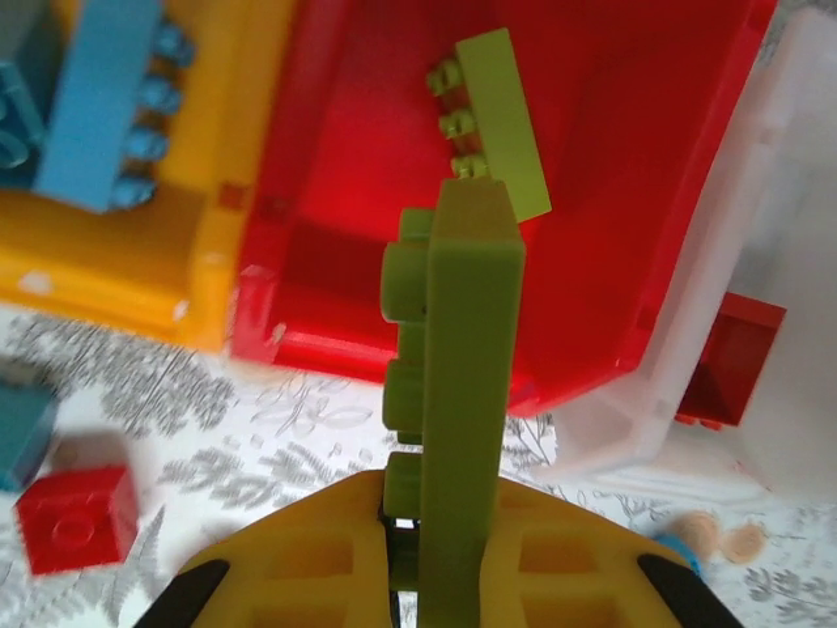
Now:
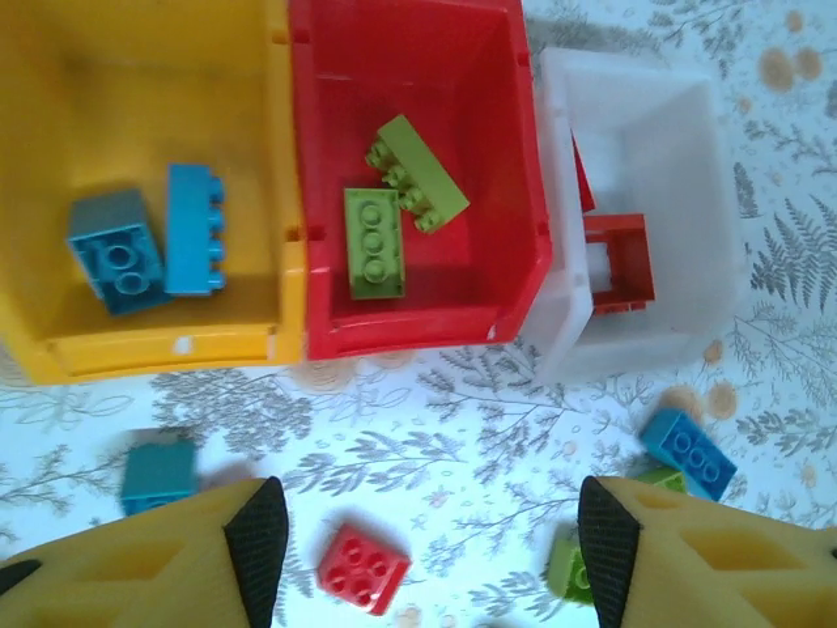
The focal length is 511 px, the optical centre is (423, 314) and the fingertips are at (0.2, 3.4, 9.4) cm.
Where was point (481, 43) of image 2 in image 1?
out of view
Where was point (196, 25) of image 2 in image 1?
out of view
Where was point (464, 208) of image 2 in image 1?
[541, 214]
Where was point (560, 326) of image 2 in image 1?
[605, 444]
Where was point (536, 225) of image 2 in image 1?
[640, 310]
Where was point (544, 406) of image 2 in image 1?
[531, 484]
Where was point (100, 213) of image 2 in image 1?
out of view
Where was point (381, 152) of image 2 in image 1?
[450, 79]
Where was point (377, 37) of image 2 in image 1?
out of view
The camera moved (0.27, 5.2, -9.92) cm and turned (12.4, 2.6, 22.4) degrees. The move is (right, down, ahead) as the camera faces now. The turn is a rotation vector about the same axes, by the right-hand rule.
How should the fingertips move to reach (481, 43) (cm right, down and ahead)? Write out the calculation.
Match in image 1: out of view, so can't triangulate
Depth by eye: about 28.1 cm
Right of the camera = (x - centre x) * depth / focal length = (481 - 423) * 28.1 / 511 = 3.2 cm
Down from the camera = (y - centre y) * depth / focal length = (43 - 314) * 28.1 / 511 = -14.9 cm
From the fingertips = (right, down, depth) - fingertips = (3.2, -14.9, 28.1) - (0.2, 3.4, 9.4) = (3.0, -18.3, 18.7) cm
Between the fingers? no
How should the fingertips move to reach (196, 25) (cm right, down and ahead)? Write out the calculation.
Match in image 1: out of view, so can't triangulate
Depth by eye: about 24.6 cm
Right of the camera: about -11.0 cm
Down from the camera: about -14.1 cm
From the fingertips = (right, down, depth) - fingertips = (-11.0, -14.1, 24.6) - (0.2, 3.4, 9.4) = (-11.2, -17.5, 15.2) cm
Between the fingers? no
